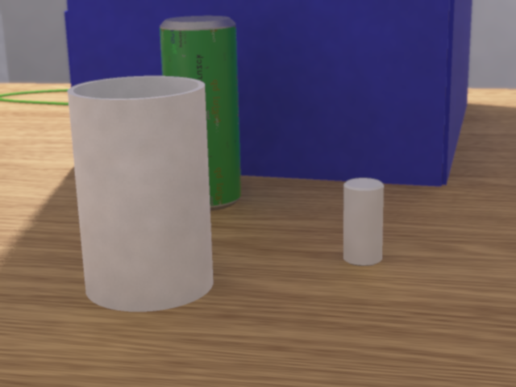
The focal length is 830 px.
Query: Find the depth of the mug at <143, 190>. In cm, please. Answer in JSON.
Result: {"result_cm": 42.1}
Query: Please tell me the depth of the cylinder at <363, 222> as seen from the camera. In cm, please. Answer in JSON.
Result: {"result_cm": 48.3}
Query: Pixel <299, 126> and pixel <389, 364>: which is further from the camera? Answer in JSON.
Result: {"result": "pixel <299, 126>"}
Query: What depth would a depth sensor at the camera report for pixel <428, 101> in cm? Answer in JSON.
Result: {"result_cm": 62.7}
